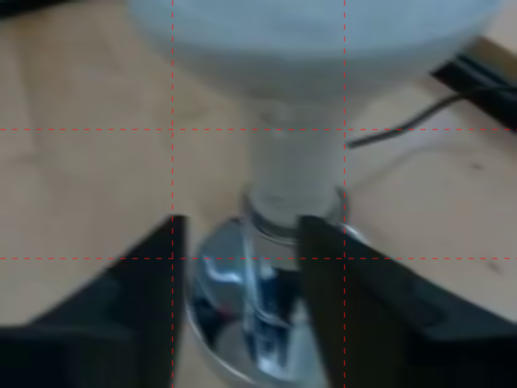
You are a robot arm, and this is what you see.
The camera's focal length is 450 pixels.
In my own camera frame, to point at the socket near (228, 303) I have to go down.
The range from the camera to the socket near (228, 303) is twenty-one centimetres.
